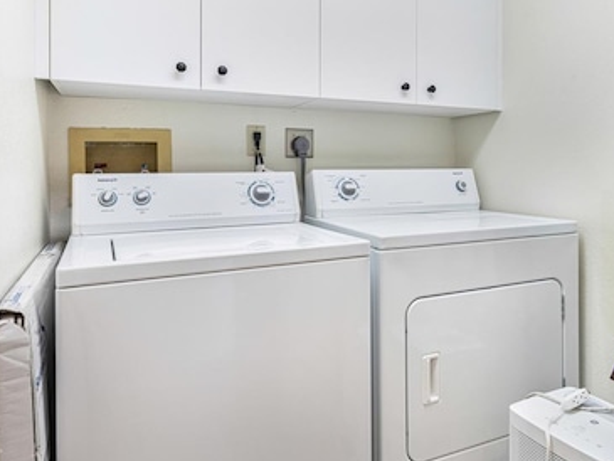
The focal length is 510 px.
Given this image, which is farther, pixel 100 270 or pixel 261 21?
pixel 261 21

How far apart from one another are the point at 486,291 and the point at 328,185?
764 mm

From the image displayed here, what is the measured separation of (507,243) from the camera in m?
1.59

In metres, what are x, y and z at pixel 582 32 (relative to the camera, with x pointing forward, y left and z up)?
(1.68, -1.02, 0.73)

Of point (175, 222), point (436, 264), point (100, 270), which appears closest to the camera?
point (100, 270)

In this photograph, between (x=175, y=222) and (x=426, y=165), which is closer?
(x=175, y=222)

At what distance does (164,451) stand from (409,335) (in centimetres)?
68

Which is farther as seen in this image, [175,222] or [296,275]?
[175,222]

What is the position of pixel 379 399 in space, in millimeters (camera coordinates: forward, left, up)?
(1493, -216, -480)

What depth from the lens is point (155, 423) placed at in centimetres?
128

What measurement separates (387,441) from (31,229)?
1174 millimetres

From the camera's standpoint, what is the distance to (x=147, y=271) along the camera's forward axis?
1259 mm

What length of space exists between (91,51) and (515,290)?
1519mm

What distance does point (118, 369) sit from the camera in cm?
125

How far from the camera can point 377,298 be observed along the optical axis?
57.9 inches

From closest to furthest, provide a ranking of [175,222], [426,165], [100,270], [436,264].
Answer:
[100,270], [436,264], [175,222], [426,165]

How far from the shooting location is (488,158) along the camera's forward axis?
2.22 metres

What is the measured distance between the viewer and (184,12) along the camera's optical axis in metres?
1.66

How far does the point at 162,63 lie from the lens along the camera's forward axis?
5.44 ft

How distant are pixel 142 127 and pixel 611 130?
171 centimetres

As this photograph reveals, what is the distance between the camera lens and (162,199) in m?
1.84

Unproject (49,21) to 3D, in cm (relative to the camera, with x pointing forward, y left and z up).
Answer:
(155, 73, 61)

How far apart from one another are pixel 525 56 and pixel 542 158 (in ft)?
1.46
